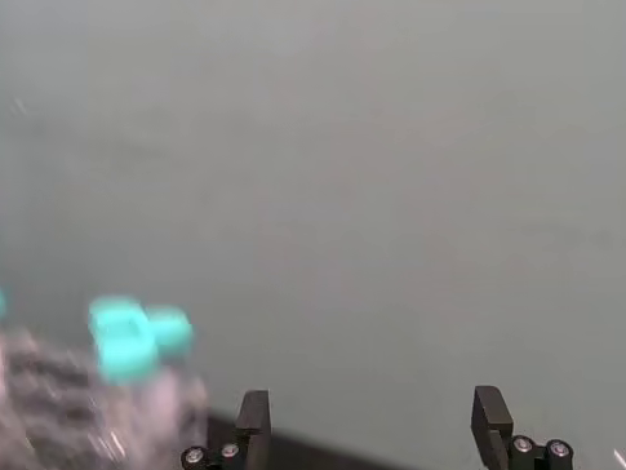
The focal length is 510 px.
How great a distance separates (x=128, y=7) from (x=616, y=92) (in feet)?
2.008

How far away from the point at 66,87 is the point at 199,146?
0.221 m

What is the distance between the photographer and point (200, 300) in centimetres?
76.1

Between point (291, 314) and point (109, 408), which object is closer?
point (109, 408)

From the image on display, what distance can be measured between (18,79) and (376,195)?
553mm

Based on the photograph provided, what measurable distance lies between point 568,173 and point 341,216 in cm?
27.9

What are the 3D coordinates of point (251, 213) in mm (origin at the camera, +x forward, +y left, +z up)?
(701, 84, 29)

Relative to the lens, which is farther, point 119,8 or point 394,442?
point 394,442

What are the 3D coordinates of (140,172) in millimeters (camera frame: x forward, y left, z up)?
(734, 247, 90)

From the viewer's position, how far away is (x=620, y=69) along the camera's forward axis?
532mm

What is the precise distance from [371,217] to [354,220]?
0.074 feet

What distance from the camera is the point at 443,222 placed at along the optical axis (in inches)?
24.82

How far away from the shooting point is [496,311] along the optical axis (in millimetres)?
642

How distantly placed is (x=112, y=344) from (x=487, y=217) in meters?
0.463

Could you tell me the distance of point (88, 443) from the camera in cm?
33.2

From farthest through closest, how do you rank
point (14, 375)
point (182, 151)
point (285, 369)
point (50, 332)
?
point (50, 332) → point (285, 369) → point (182, 151) → point (14, 375)

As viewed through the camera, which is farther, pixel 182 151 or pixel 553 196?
pixel 182 151

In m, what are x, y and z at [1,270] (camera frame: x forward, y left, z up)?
(0.862, 0.516, -0.059)

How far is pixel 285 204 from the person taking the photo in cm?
68.3

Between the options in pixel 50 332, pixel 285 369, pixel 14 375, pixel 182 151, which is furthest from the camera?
pixel 50 332

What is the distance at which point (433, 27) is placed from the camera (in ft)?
1.887

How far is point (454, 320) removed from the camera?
2.165 feet

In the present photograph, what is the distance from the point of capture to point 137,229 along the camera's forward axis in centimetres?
76.1
